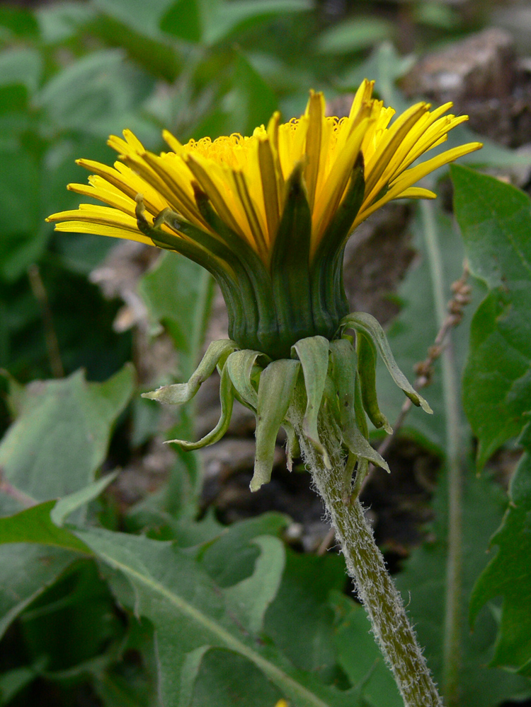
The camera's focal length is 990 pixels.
> Distance from camera to the dried brown twig: does it exceed 9.4 cm?
Yes.
> Distance from camera to the dark green calyx tube: does it exceed 4 cm?
Yes.
> Distance from camera to the surface at column 428, row 310: does it exceed 20 cm?
No.
> Distance from camera to the surface at column 76, row 406: does it exceed 30 cm?
No.
> Distance from camera to the surface at column 461, row 439: does it exceed 20 cm?
No.
